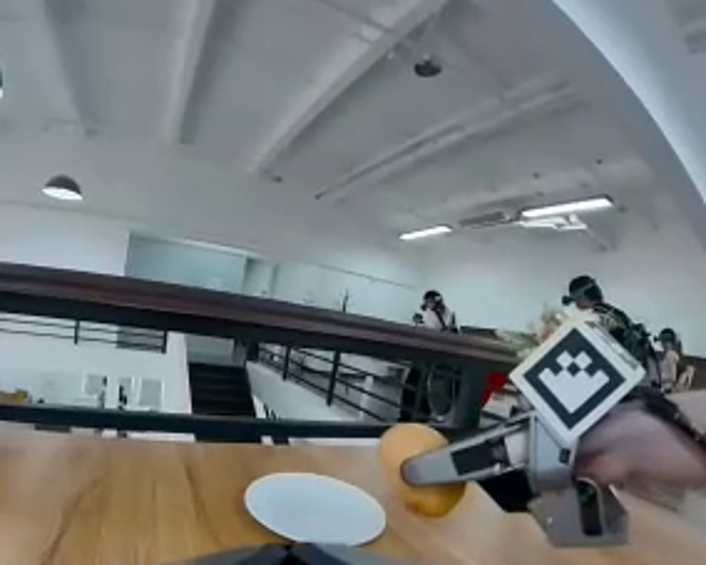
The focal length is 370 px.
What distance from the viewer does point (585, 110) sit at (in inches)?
136.46

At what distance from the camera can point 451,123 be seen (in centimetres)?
434.1

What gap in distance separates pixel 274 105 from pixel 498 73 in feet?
8.800

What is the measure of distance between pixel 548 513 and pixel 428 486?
0.320 ft

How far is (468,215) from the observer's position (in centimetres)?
593.3

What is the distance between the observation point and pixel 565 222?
4.583m

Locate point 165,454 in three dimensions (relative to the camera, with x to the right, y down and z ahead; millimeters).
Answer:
(-250, 229, 427)

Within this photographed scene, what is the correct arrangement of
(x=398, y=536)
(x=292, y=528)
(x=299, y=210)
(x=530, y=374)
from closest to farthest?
(x=530, y=374) < (x=292, y=528) < (x=398, y=536) < (x=299, y=210)

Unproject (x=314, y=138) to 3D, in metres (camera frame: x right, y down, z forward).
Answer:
(-0.490, -2.030, 5.229)

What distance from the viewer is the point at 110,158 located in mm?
5075

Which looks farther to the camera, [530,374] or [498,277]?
[498,277]

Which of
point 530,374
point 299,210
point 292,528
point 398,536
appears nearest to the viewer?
point 530,374

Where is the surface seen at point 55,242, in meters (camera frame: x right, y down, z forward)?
(-4.495, -0.802, 4.727)

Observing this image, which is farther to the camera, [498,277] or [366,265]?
[366,265]

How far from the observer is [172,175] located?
560.0 centimetres

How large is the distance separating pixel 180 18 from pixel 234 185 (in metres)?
3.110

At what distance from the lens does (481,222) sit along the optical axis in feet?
18.336

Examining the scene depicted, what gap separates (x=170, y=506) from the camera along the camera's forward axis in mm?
308

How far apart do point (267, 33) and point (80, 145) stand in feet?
11.676

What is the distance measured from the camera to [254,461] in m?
0.475

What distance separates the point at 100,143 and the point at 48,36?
225.9 cm

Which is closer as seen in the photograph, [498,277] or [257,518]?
[257,518]

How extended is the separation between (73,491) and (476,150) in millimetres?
5161
